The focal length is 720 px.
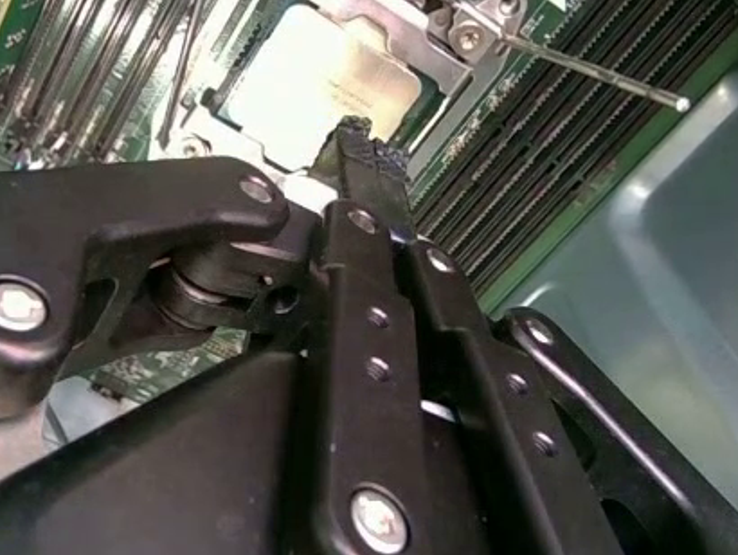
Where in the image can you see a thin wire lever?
[603, 76]

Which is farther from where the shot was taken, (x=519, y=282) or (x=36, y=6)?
(x=519, y=282)

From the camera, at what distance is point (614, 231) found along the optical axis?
21.8 cm

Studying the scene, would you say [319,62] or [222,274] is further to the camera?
[319,62]

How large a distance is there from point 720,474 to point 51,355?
0.452 ft

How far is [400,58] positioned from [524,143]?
4.7 cm

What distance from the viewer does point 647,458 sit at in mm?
106

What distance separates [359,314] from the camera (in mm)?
93

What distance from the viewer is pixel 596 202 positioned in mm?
224

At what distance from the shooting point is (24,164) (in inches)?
7.53

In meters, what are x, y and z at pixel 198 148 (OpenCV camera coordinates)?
(-0.049, -0.037, 0.201)

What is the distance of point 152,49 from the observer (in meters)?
0.187

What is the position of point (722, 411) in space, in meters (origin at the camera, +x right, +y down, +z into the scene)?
(0.075, 0.028, 0.162)

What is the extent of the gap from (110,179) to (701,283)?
148mm

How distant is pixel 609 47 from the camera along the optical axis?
0.639 feet

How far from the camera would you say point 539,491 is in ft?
0.258

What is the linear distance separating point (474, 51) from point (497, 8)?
13 mm

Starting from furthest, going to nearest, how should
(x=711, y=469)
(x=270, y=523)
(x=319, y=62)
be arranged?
(x=319, y=62), (x=711, y=469), (x=270, y=523)
